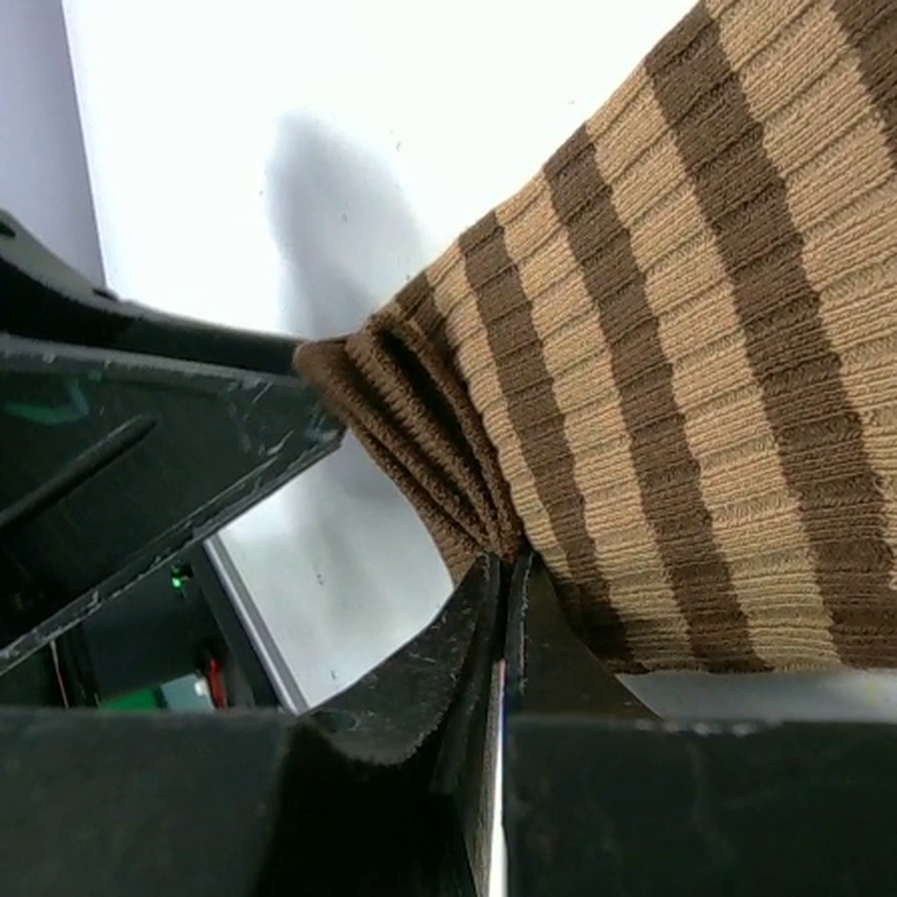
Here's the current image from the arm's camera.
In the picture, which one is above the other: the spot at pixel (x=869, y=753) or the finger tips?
the finger tips
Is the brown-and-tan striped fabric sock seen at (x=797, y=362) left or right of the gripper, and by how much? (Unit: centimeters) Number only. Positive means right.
3.4
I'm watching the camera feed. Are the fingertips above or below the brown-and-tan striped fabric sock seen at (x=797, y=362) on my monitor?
below
